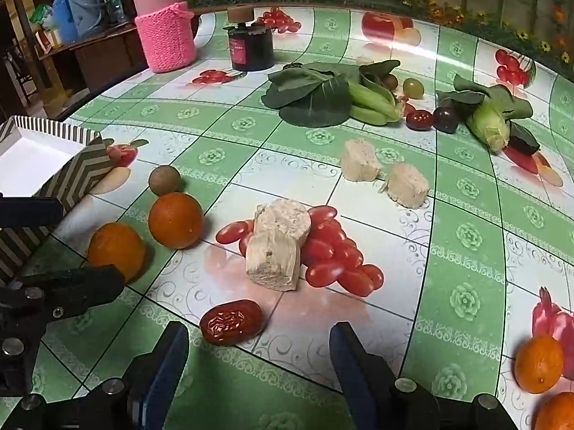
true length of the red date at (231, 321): 3 cm.
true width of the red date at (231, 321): 2 cm.
